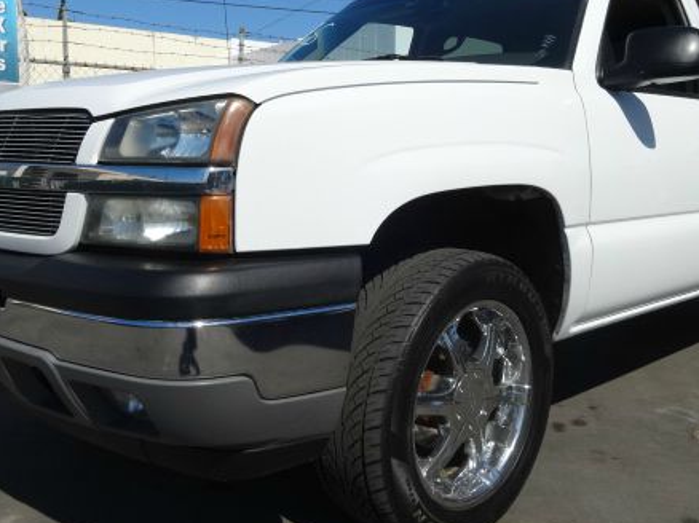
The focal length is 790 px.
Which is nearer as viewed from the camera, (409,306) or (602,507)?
(409,306)

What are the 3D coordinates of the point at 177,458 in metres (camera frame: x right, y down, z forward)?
(-0.41, 0.47, 1.95)

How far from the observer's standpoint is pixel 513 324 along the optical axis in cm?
250

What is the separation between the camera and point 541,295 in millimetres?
2812

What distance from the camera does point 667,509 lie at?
269 centimetres

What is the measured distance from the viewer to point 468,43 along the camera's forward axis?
3181 mm

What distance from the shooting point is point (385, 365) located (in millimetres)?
2045

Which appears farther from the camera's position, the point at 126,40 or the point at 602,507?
the point at 126,40

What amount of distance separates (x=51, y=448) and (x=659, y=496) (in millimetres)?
2347

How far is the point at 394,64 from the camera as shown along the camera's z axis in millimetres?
2234

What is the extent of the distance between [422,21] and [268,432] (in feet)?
7.15

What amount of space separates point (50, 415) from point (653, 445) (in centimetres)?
235

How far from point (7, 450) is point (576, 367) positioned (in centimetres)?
289

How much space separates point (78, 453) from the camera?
323 cm

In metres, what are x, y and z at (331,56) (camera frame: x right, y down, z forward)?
(-0.08, -0.93, 3.55)

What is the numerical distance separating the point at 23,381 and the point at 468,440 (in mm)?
1323

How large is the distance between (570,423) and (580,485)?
2.11 feet

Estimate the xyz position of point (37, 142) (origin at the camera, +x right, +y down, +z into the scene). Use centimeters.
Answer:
(-87, -33, 223)

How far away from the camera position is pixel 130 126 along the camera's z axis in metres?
1.97

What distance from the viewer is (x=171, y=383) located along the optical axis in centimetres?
178

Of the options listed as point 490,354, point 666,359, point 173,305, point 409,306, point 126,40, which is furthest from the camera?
point 126,40

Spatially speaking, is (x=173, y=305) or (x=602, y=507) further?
(x=602, y=507)

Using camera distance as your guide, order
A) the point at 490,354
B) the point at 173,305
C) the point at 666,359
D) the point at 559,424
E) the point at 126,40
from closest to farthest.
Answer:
the point at 173,305, the point at 490,354, the point at 559,424, the point at 666,359, the point at 126,40
